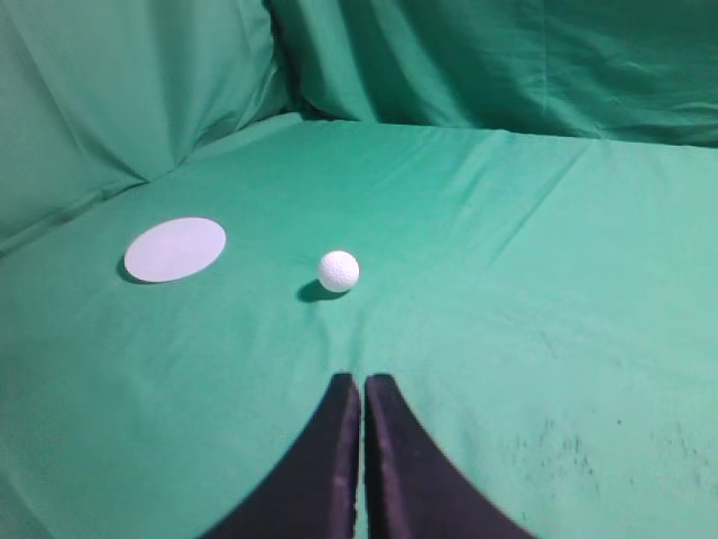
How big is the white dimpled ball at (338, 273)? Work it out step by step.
Real span ≈ 4.0 cm
Edge pixels: (338, 250), (338, 292)
Apparent span = 292 - 250 = 42 px
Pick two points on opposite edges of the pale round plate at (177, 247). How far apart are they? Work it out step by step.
Real span ≈ 12.0 cm
Edge pixels: (126, 265), (225, 232)
Apparent span = √((225 - 126)² + (265 - 232)²) = 104 px
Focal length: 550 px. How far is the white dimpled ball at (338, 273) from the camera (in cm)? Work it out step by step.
Distance from the camera = focal length · real span / apparent span = 550 · 4.0 / 42 = 52.4 cm
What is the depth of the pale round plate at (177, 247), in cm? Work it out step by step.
Distance from the camera = focal length · real span / apparent span = 550 · 12.0 / 104 = 63.5 cm
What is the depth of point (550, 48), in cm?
71.9
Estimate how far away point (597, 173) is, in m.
0.628
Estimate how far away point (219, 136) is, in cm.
96.2
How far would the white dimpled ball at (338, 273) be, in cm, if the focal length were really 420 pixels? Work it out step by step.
Distance from the camera = focal length · real span / apparent span = 420 · 4.0 / 42 = 40.0 cm
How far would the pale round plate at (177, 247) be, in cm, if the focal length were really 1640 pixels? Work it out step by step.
Distance from the camera = focal length · real span / apparent span = 1640 · 12.0 / 104 = 189.2 cm
